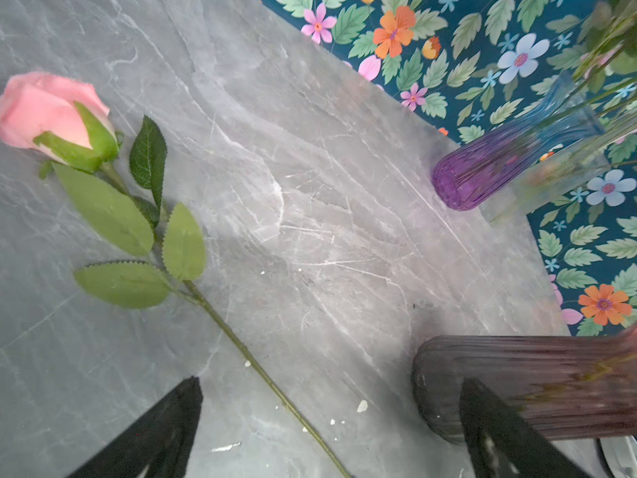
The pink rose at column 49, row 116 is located 22.9 centimeters from the end effector's fingertips.
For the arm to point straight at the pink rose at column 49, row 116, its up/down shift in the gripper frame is 7.9 centimeters up.
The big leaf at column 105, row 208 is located 18.5 centimeters from the end effector's fingertips.
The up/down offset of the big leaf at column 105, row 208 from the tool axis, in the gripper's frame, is 2.8 centimeters up.
